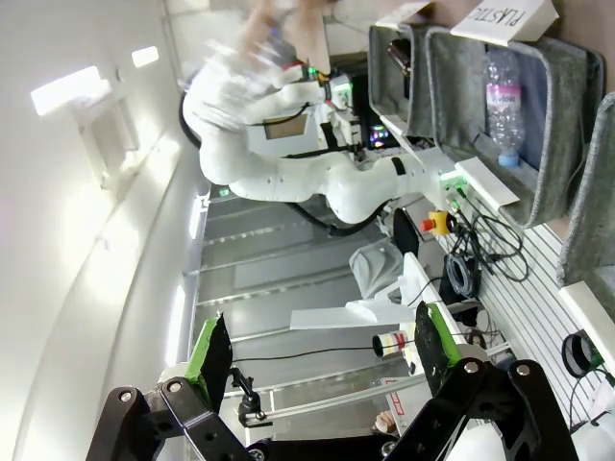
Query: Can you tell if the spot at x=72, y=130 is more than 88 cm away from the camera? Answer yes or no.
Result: Yes
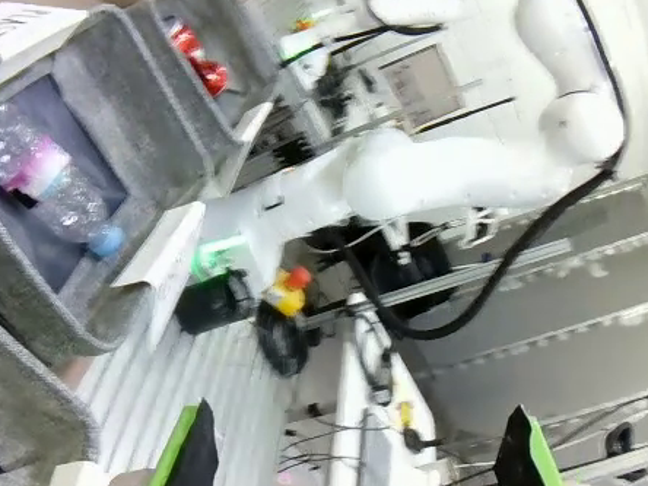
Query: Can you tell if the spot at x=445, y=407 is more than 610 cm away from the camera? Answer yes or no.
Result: No
